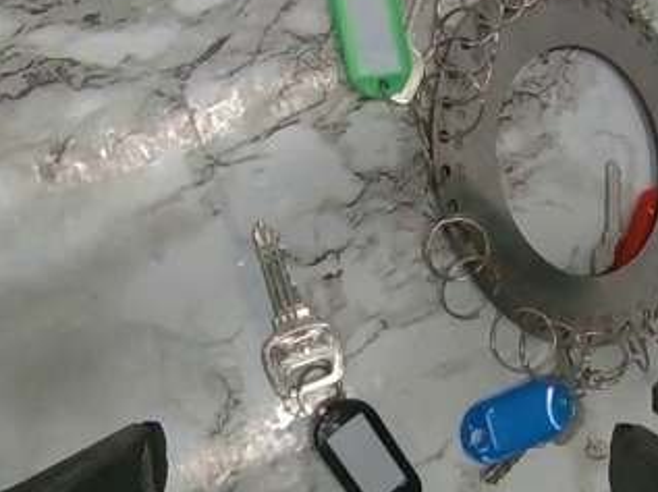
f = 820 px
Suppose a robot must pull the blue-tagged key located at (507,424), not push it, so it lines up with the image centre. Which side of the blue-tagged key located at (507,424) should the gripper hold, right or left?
left
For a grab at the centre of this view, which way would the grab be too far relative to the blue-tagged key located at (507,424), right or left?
left
